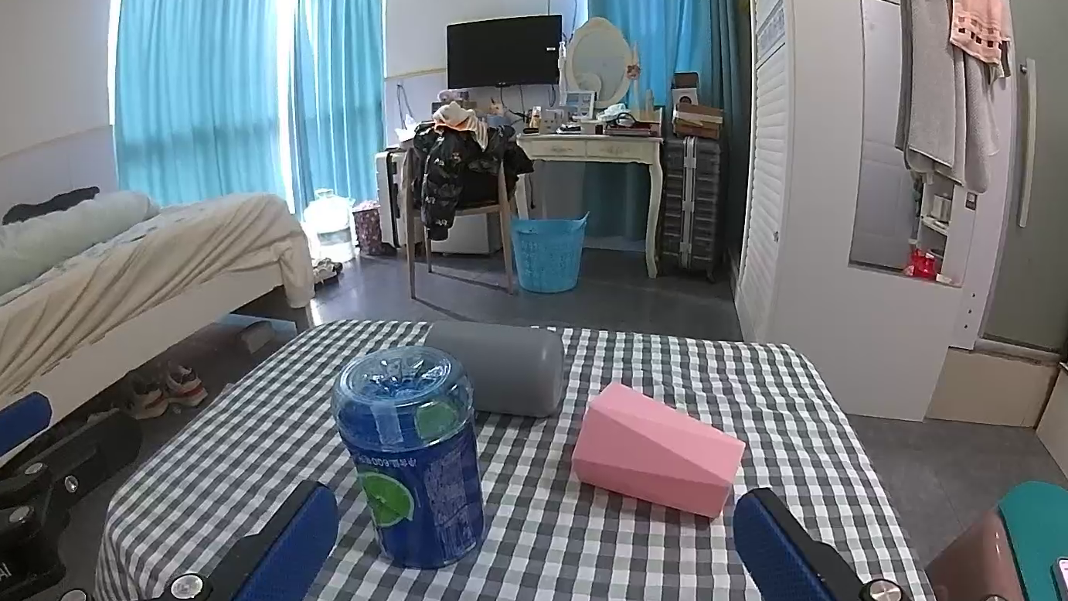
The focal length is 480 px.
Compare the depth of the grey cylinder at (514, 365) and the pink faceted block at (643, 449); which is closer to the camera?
The pink faceted block.
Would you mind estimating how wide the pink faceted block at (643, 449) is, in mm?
Approx. 57 mm.
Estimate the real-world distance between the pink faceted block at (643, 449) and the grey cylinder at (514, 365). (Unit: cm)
Approx. 12.3 cm.
